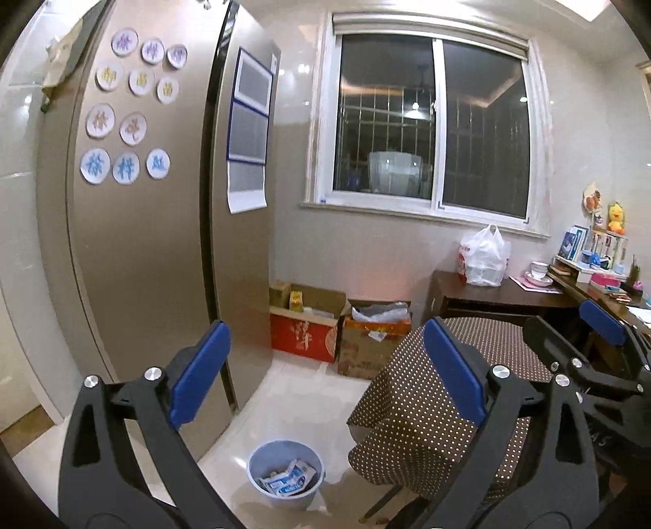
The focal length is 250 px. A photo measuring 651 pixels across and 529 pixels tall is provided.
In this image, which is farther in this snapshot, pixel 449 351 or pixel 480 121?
pixel 480 121

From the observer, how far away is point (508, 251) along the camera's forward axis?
43.12 inches

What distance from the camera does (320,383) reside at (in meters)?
1.292

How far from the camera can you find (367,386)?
4.197ft

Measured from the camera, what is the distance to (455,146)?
131.1cm

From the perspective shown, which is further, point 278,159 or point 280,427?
point 278,159

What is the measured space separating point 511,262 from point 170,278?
171.7 cm

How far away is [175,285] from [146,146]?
1.280 feet

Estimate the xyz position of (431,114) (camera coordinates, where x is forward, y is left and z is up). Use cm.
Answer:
(132.9, -66.0, 86.2)

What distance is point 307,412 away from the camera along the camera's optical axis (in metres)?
1.075

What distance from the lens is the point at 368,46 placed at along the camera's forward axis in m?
1.306

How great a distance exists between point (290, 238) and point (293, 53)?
4.292 feet

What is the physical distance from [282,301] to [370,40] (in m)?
1.883

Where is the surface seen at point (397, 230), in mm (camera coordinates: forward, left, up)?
(1421, -406, 116)

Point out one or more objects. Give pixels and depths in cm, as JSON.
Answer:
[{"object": "bench", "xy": [500, 294], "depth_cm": 103.4}]

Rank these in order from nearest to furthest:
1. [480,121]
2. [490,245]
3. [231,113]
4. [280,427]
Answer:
[231,113] < [280,427] < [490,245] < [480,121]

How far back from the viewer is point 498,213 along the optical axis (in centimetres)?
132.0

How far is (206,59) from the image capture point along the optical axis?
1.760ft
